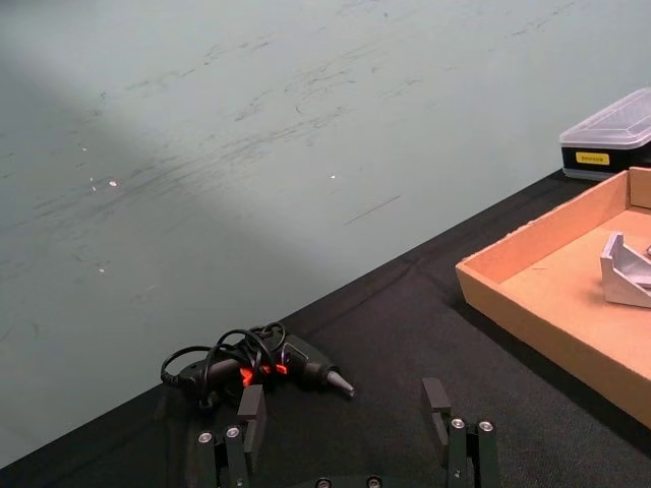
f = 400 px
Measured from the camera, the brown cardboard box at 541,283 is 13in away.
